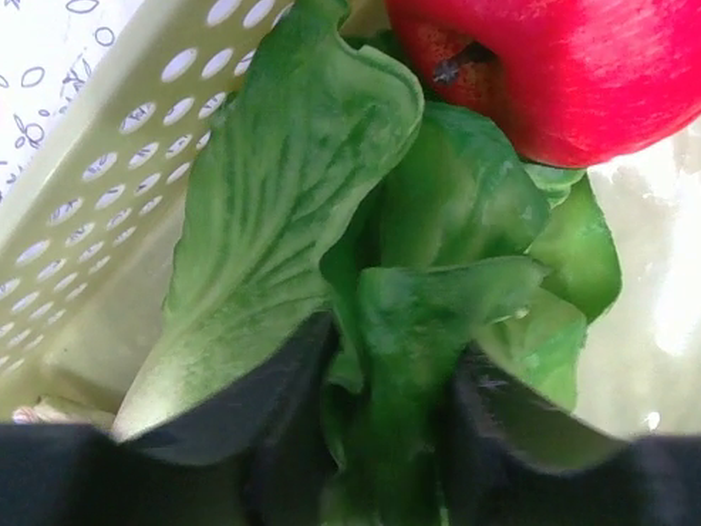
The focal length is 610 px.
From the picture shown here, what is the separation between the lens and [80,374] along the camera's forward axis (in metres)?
0.25

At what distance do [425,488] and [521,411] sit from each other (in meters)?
0.04

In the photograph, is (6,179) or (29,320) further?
(6,179)

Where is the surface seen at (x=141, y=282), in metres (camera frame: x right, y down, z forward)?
(-0.074, 0.007, 0.224)

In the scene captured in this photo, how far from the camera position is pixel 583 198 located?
0.454 ft

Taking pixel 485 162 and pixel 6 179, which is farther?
pixel 6 179

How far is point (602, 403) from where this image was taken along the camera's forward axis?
19.7 centimetres

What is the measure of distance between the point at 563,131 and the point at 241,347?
7.7 cm

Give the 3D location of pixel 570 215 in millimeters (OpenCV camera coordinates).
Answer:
(51, -11, 138)

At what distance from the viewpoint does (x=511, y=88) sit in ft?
0.36

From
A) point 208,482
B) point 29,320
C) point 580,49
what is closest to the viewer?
point 208,482

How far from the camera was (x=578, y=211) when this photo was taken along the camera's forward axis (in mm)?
138

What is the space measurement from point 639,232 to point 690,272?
20 millimetres

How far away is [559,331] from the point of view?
0.417 feet

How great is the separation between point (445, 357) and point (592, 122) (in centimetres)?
4.9

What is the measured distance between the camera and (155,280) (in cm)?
22.2

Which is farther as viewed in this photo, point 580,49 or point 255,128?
point 255,128

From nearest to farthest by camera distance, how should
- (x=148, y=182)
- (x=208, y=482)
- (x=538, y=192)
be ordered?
(x=208, y=482)
(x=538, y=192)
(x=148, y=182)

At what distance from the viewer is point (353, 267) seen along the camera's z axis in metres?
0.12

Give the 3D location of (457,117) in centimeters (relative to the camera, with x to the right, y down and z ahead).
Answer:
(2.1, -2.8, 11.7)

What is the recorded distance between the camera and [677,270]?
176 mm

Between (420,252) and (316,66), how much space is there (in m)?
0.04

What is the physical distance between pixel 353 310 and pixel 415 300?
0.01 m
